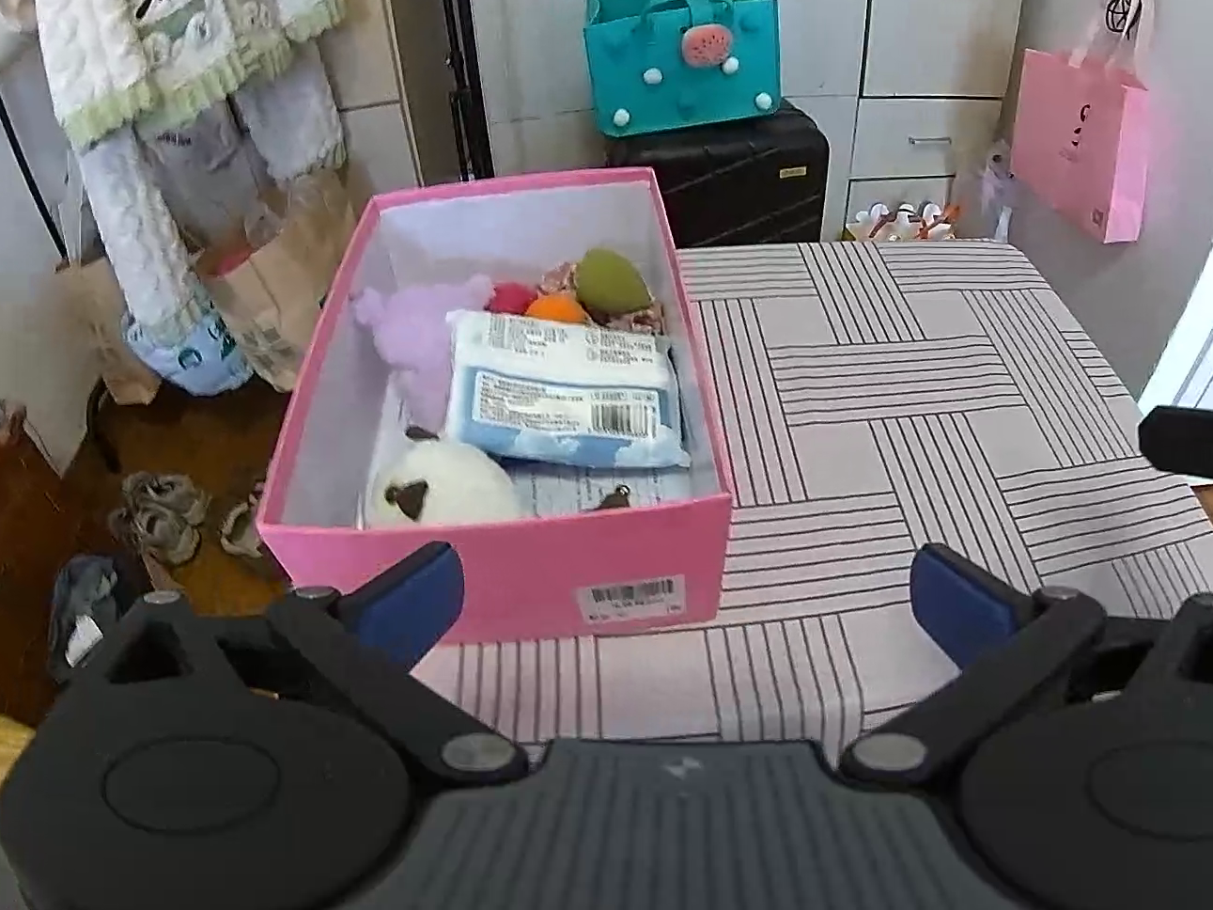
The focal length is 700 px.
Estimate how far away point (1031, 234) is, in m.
1.261
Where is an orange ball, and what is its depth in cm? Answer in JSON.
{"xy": [563, 308], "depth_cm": 45.0}
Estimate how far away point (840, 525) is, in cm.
39.1
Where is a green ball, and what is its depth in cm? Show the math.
Position in the image: (610, 288)
Endpoints: (591, 250), (623, 314)
Size in pixels = √((623 − 591)² + (314 − 250)²) = 72 px
Physical size ≈ 4.9 cm
Distance = focal length × physical size / size in pixels = 700 × 4.9 / 72 = 47.6 cm
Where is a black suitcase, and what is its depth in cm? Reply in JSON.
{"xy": [740, 181], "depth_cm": 107.5}
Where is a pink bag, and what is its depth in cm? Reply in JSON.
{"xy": [1080, 151], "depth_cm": 96.9}
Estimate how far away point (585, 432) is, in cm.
38.6
